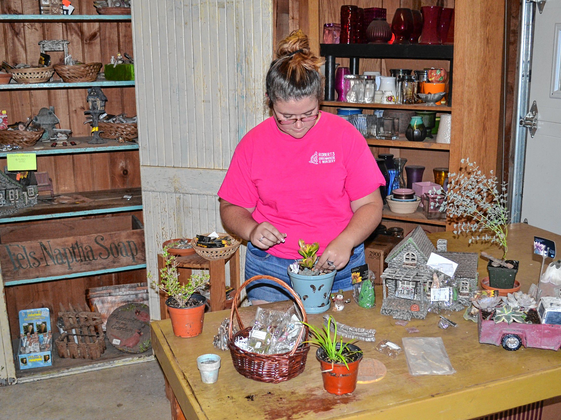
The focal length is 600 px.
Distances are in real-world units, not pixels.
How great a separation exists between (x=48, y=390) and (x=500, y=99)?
118 inches

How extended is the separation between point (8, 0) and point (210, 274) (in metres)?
2.10

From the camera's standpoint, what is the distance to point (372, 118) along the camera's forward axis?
12.2ft

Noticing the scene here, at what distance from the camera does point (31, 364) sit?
137 inches

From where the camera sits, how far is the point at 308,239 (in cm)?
229

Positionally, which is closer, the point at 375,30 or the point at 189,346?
the point at 189,346

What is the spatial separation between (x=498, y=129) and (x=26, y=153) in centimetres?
268

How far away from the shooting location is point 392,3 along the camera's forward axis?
404 cm

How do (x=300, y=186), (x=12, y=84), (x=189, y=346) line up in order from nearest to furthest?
(x=189, y=346) < (x=300, y=186) < (x=12, y=84)

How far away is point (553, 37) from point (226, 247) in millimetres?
2057

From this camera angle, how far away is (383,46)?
11.7 ft

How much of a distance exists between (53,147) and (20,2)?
93cm

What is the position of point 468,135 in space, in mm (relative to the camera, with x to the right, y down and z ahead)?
(1063, -419, 3366)

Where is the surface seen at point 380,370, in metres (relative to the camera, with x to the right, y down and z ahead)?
(0.27, 0.43, 1.61)

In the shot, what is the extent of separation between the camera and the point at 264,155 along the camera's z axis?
7.44 ft

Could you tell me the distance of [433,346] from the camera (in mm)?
1733

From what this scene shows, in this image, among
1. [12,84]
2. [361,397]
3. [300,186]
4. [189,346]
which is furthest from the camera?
[12,84]

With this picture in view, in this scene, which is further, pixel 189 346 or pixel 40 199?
pixel 40 199

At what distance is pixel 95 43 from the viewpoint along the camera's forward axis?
3.91 m

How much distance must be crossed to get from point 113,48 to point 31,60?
0.50 metres

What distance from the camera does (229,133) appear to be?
3.35 metres

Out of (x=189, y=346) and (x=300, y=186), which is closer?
(x=189, y=346)

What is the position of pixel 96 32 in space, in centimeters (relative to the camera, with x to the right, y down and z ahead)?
(-116, -112, 390)
